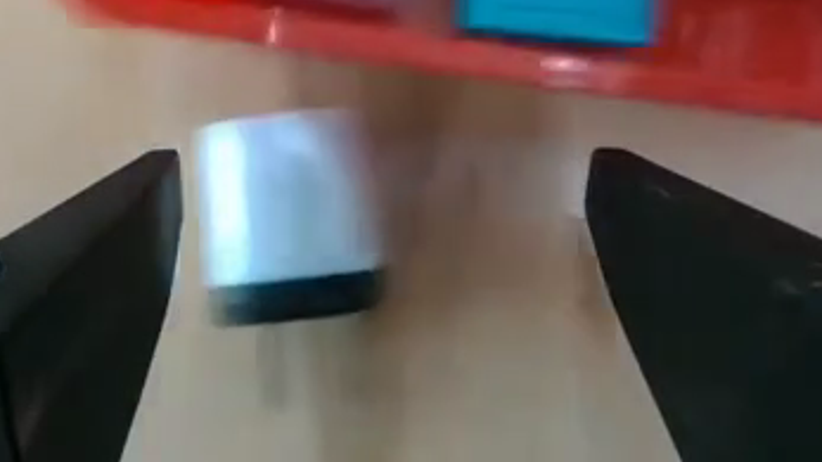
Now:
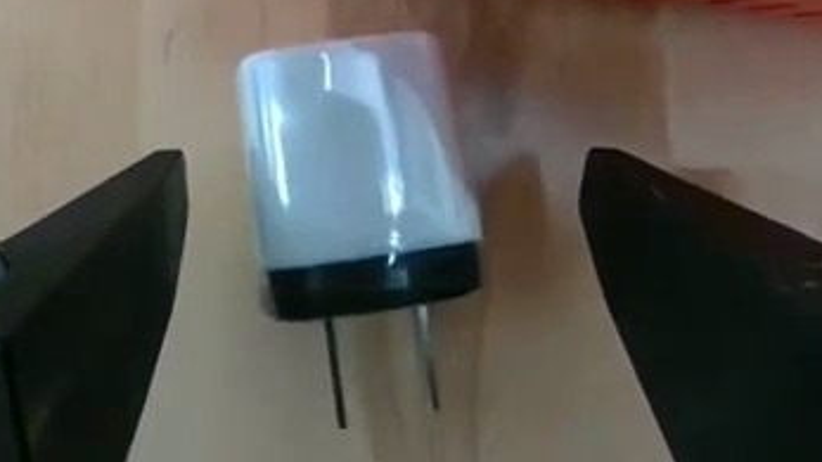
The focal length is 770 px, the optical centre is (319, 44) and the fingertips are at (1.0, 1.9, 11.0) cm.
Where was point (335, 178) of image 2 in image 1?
[272, 219]
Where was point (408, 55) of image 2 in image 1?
[338, 126]
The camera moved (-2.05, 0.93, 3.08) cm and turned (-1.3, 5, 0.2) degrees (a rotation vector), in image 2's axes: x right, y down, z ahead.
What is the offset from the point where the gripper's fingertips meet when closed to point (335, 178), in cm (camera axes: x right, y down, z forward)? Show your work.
Match in image 1: (272, 219)
Lens distortion: small
With the camera's turn undone = (272, 219) rotated by (1.3, -5, -0.2) degrees = (205, 202)
Parallax in x = 205 − 335 = -130 px
Pixels from centre = 205 − 319 = -114 px
Depth = (focal length × move right − pixels from centre × move ahead) / parallax = (770 × (-2.05) − (-114) × 3.08) / (-130) = (-1578.5 − (-351.12)) / (-130) = -1227.38 / (-130) = 9.4 cm
Right of the camera = (x − centre x) × depth / focal length = (335 − 319) × 9.4 / 770 = 0.2 cm
Down from the camera = (y − centre y) × depth / focal length = (178 − 44) × 9.4 / 770 = 1.6 cm
From the fingertips = (right, down, depth) − fingertips = (0.2, 1.6, 9.4) − (1.0, 1.9, 11.0) = (-0.8, -0.3, -1.6) cm
Between the fingers? yes
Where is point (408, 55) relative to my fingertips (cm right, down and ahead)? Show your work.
Match in image 1: (338, 126)
Lens distortion: small
With the camera's turn undone = (338, 126) rotated by (1.3, -5, -0.2) degrees = (271, 109)
Parallax in x = 271 − 408 = -137 px
Pixels from centre = 271 − 319 = -48 px
Depth = (focal length × move right − pixels from centre × move ahead) / parallax = (770 × (-2.05) − (-48) × 3.08) / (-137) = (-1578.5 − (-147.84)) / (-137) = -1430.66 / (-137) = 10.4 cm
Right of the camera = (x − centre x) × depth / focal length = (408 − 319) × 10.4 / 770 = 1.2 cm
Down from the camera = (y − centre y) × depth / focal length = (55 − 44) × 10.4 / 770 = 0.1 cm
From the fingertips = (right, down, depth) − fingertips = (1.2, 0.1, 10.4) − (1.0, 1.9, 11.0) = (0.2, -1.8, -0.6) cm
Between the fingers? no
